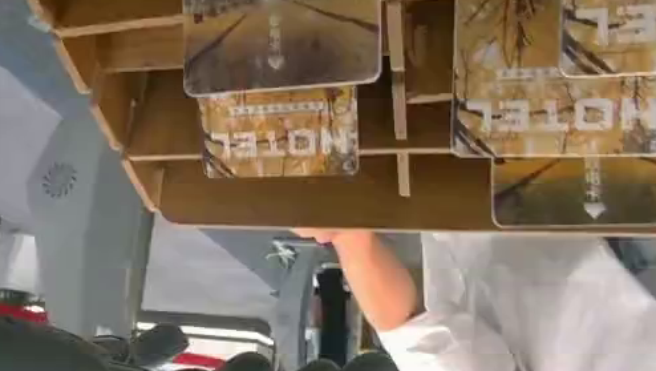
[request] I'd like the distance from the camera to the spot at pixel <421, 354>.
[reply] Looks like 79.1cm.
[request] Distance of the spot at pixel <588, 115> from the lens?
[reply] I'd estimate 16.3cm.
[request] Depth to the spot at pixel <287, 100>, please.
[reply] Roughly 18.6cm from the viewpoint.
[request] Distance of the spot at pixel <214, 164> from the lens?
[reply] 19.7cm, roughly.
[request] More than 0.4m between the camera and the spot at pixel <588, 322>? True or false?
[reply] True
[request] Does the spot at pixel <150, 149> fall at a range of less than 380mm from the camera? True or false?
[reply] True
